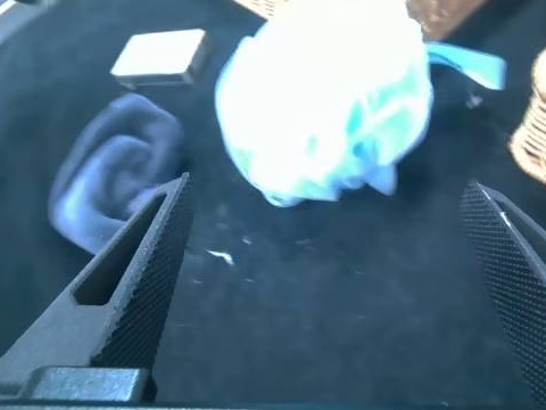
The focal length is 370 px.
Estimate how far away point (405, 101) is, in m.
0.209
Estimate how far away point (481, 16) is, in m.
0.313
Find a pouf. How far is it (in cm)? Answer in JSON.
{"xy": [325, 97], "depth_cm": 20.7}
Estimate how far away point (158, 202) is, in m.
0.112
